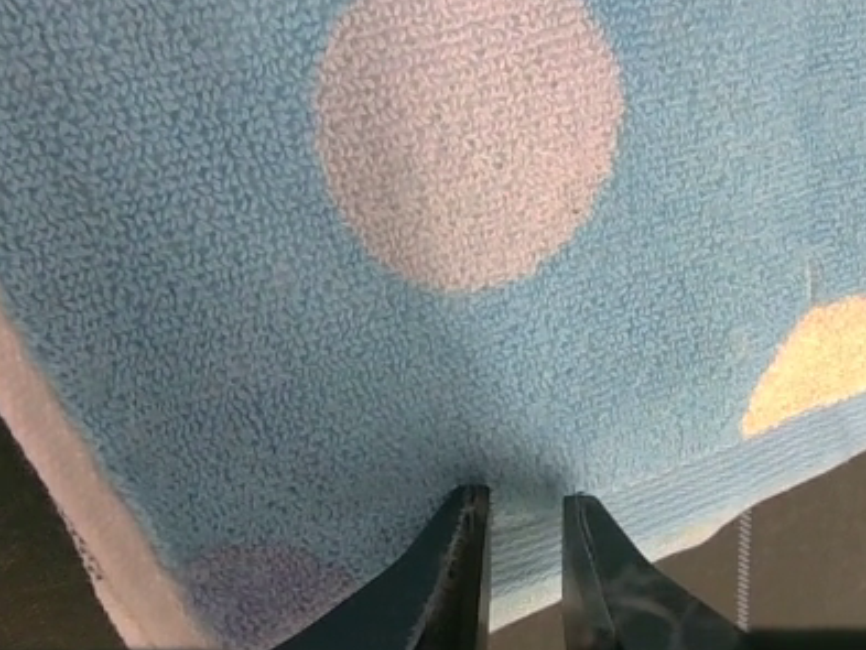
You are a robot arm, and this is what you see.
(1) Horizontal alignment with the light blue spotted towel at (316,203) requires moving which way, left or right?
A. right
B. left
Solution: B.
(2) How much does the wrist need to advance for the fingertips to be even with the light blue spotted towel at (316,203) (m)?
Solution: 0.013 meters
